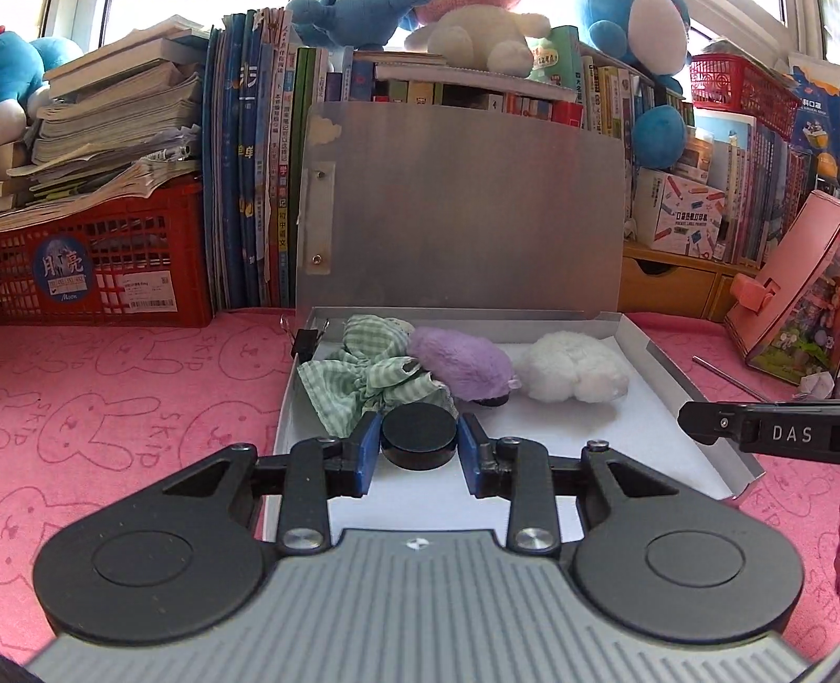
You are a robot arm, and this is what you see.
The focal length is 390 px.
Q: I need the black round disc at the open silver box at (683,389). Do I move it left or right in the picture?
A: Right.
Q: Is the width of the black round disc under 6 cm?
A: Yes.
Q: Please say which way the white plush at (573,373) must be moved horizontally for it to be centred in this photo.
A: Left.
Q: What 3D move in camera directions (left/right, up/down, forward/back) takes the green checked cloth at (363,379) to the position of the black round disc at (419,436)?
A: 3.4 cm to the right, 0.9 cm down, 9.5 cm back.
